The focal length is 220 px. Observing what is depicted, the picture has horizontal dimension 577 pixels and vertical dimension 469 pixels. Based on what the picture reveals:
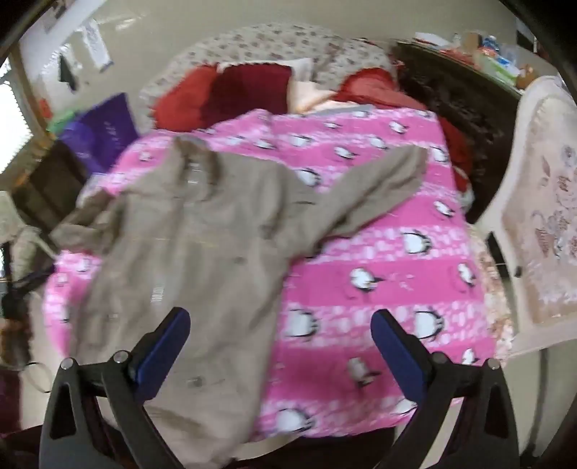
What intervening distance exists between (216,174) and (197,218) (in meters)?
0.099

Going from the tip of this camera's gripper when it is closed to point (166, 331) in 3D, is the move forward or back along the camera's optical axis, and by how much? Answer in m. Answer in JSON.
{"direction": "back", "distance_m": 0.046}

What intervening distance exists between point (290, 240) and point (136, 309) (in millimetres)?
235

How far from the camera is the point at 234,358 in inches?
8.84

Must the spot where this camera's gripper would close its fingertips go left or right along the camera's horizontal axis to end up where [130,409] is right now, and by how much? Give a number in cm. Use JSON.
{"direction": "left", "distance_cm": 4.3}

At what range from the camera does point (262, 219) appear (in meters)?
0.302

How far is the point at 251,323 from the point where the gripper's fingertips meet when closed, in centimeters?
13.1

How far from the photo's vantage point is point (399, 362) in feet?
0.239

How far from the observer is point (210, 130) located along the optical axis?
1.845 ft

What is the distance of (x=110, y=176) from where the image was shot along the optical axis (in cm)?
46.6

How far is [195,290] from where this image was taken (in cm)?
26.6

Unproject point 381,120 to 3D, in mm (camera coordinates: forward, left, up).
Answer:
(506, -290, 357)

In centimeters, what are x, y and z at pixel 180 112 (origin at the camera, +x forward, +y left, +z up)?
(80.0, 44.7, 60.7)

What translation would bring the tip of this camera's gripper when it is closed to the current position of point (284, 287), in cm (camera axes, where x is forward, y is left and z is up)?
(14.9, -0.6, -1.6)

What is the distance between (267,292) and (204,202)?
193mm

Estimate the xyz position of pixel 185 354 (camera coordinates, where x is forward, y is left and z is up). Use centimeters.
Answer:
(22.4, 11.1, -12.8)

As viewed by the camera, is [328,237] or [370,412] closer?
[370,412]

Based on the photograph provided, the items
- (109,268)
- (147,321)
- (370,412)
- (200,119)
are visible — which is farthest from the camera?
(200,119)

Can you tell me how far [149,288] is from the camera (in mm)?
274

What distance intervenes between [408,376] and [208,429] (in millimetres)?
220

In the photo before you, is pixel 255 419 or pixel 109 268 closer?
pixel 255 419

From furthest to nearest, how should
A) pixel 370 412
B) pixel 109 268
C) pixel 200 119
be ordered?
pixel 200 119, pixel 109 268, pixel 370 412

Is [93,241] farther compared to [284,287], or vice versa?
[93,241]

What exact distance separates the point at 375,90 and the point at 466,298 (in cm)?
87.7

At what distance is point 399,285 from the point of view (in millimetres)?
262

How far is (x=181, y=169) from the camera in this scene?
15.90 inches

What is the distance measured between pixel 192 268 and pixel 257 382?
0.555 ft
